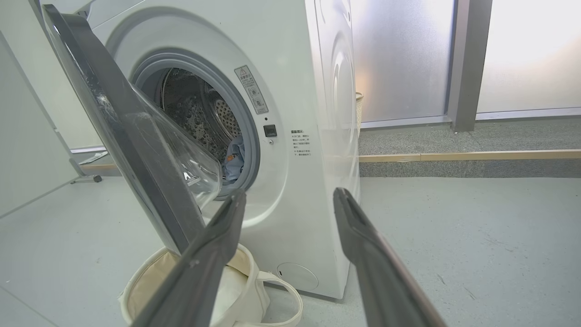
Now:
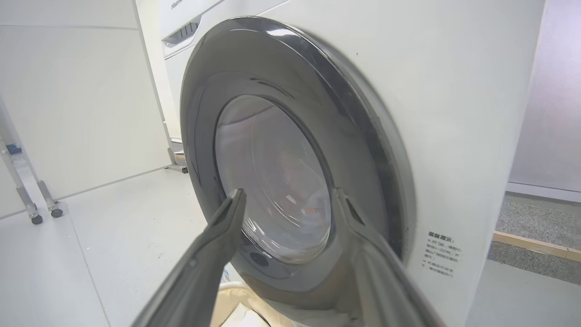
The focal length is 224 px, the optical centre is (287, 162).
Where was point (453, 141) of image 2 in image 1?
[285, 69]
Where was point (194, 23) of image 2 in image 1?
[83, 11]
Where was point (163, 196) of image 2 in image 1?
[79, 210]
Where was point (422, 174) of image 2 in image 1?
[277, 94]
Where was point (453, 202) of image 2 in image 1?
[296, 107]
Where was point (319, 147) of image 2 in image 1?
[211, 91]
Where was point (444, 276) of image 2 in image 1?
[306, 156]
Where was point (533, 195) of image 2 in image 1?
[399, 125]
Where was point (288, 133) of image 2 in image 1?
[192, 93]
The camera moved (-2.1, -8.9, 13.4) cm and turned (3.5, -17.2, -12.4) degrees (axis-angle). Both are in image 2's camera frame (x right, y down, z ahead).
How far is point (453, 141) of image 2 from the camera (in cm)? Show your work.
Match in image 1: (285, 69)
Lens distortion: small
Without the rotation = (285, 69) rotated by (-3.5, 17.2, 12.4) degrees = (373, 89)
Parallax in x = 373 - 453 = -80 px
Pixels from centre = 373 - 287 = 86 px
Depth = (focal length * move right - pixels from centre * move ahead) / parallax = (224 * (-2.1) - 86 * 13.4) / (-80) = (-470.4 - 1152.4) / (-80) = -1622.8 / (-80) = 20.3 cm
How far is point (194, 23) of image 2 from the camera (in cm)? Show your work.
Match in image 1: (83, 11)
Lens distortion: too large to triangulate
Estimated depth ≈ 40.0 cm
